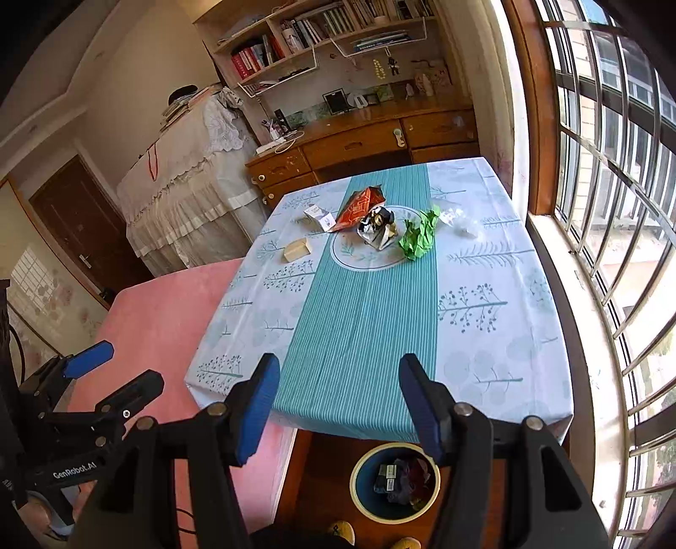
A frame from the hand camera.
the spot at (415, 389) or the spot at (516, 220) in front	the spot at (415, 389)
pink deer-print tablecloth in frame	no
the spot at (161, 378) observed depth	5.2 inches
